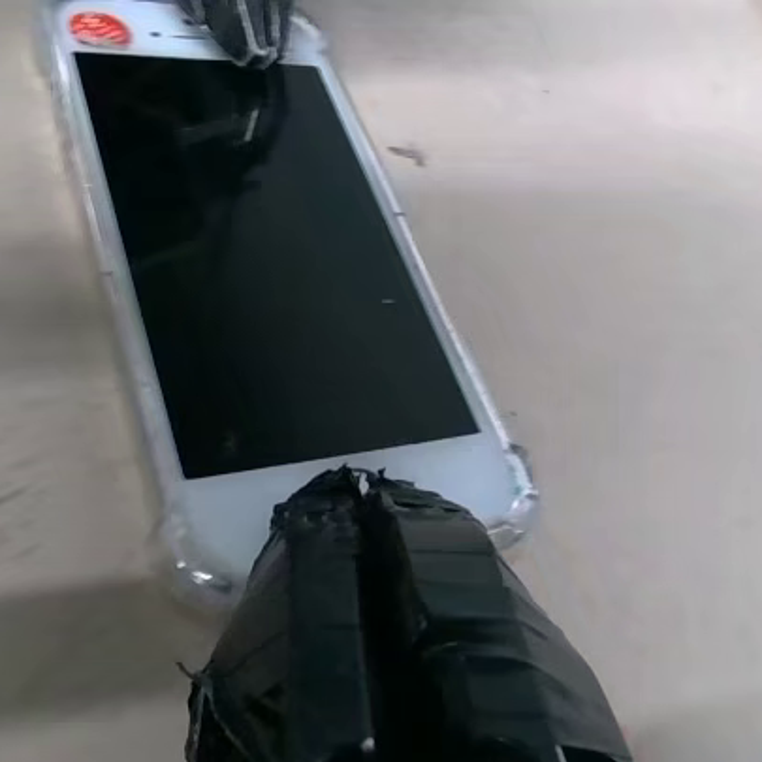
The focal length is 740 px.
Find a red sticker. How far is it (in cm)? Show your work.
Pixel: (95, 29)
Endpoints: (68, 26), (130, 31)
Apparent span = sqrt((130 - 68)**2 + (31 - 26)**2) = 62 px
Real span ~ 1.1 cm
Depth = focal length * real span / apparent span = 740 * 1.1 / 62 = 13.1 cm
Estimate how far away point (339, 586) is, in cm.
6.9
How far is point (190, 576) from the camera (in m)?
0.10
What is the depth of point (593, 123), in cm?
18.3
